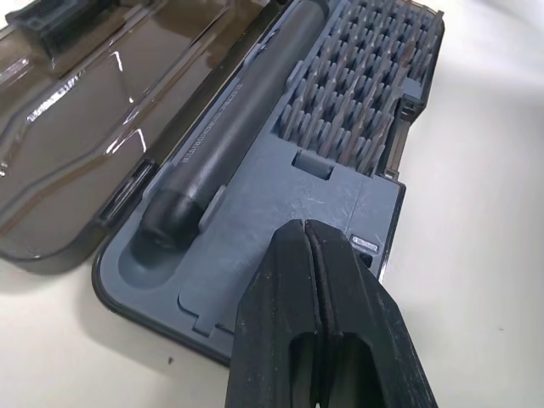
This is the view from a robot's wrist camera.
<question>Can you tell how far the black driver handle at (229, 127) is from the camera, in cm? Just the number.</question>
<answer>11.4</answer>
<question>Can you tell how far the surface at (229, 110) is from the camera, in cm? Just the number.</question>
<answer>11.7</answer>
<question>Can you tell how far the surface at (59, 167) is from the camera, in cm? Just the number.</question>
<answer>11.4</answer>
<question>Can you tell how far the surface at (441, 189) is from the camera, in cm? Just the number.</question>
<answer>14.1</answer>
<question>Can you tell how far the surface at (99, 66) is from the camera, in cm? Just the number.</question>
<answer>14.1</answer>
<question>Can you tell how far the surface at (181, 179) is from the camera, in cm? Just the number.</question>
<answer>9.9</answer>
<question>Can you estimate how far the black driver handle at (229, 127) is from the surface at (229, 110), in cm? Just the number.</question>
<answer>0.7</answer>
